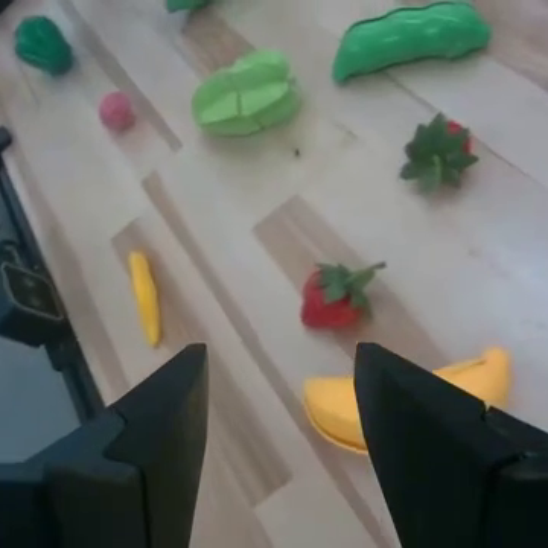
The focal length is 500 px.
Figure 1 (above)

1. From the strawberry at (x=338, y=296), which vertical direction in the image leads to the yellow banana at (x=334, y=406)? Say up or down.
Down.
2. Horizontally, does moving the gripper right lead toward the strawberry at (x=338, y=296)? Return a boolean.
True
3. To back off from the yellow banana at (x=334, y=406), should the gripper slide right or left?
Left.
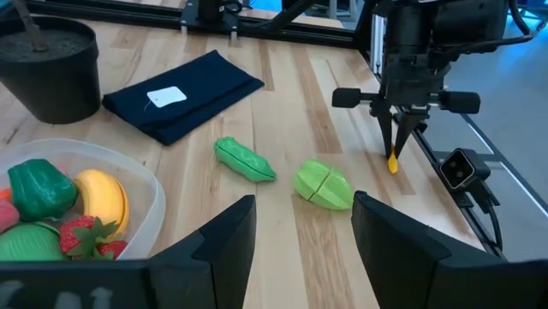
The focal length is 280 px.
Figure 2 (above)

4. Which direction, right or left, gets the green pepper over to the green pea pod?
Right.
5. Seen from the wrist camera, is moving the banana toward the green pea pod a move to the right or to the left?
Right.
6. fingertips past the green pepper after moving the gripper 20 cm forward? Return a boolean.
True
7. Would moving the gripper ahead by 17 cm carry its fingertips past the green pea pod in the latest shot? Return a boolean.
False
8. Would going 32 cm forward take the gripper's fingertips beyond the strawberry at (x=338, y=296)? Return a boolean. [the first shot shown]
True
